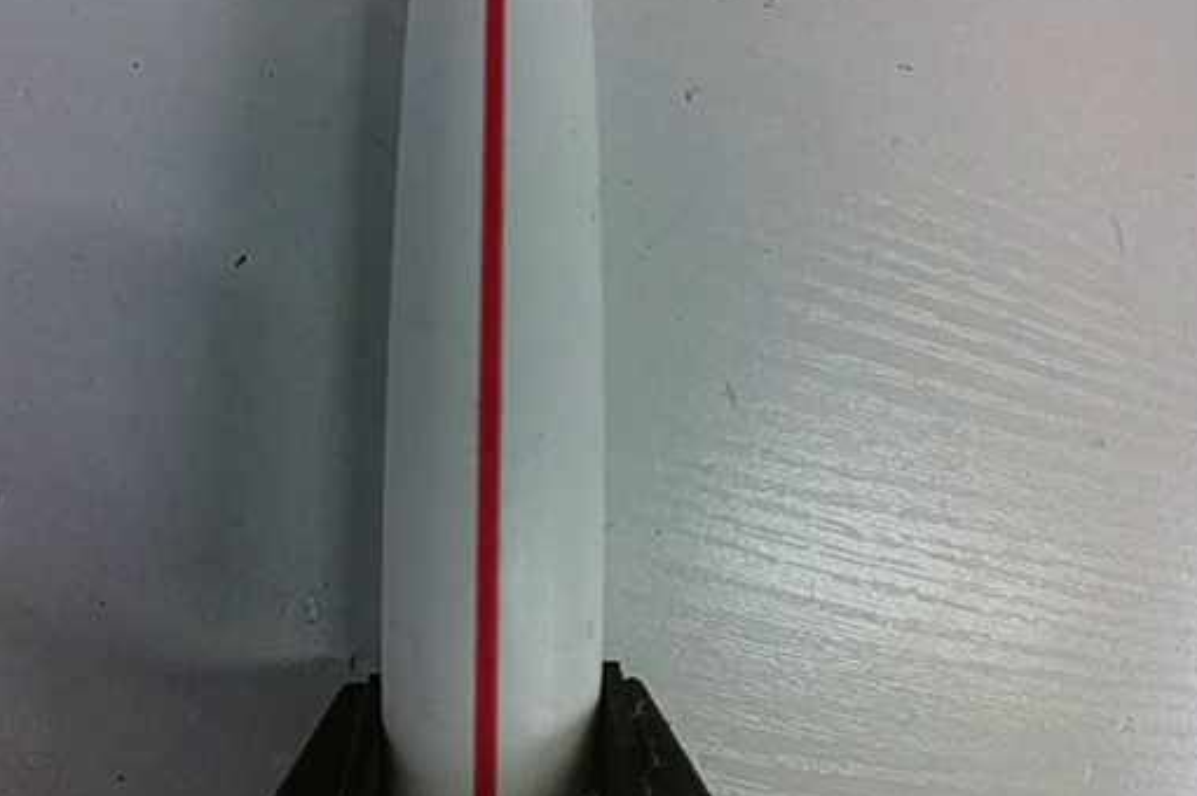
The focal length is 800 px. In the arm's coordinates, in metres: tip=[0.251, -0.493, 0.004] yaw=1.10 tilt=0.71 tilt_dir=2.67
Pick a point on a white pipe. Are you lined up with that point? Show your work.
White pipe: pixel (549, 436)
Where the gripper would land if lowered straight down: (502, 702)
Offset right in the picture ≈ 0.006 m
Offset up in the picture ≈ 0.035 m
Picture right, in the arm's axes = (cos(yaw), sin(yaw)) = (cos(1.10), sin(1.10)) = (0.454, 0.891)
Picture up, in the arm's axes = (-sin(yaw), cos(yaw)) = (-0.891, 0.454)
Move = offset right · picture right + offset up · picture up = 0.006 · (0.454, 0.891) + 0.035 · (-0.891, 0.454) = (-0.028, 0.021) m
New position = tip + move = (0.251, -0.493) + (-0.028, 0.021) = (0.223, -0.472) m
Length of the move = √((-0.028)² + 0.021²) = 0.035 m
Lined up (within 0.02 m)? 0.035 ≥ 0.02, so no
